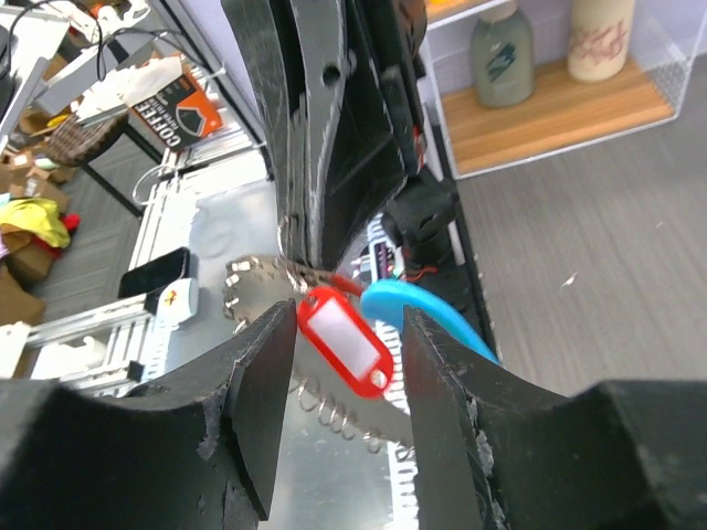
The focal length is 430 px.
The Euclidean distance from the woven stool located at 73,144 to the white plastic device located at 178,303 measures 1.191 m.
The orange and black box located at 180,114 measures 0.138 m across.
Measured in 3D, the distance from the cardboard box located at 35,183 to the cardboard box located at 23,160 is 0.370 m.
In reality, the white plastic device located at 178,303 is 0.063 m wide.
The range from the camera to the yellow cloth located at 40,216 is 2.176 m.
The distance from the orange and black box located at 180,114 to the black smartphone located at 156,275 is 0.367 m.
